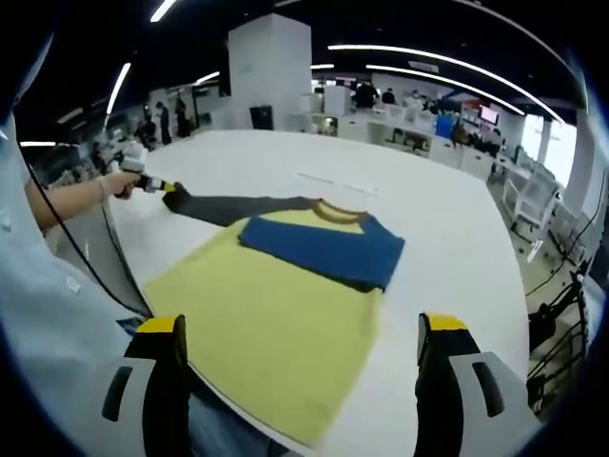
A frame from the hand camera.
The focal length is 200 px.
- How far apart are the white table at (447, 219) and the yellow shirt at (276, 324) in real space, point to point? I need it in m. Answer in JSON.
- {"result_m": 0.497}
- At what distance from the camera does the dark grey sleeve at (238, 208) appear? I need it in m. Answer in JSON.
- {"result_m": 0.499}
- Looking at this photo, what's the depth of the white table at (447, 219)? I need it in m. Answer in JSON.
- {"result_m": 0.444}
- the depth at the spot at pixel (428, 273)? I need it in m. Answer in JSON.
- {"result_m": 0.309}
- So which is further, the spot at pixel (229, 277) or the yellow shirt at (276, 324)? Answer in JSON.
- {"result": "spot at pixel (229, 277)"}
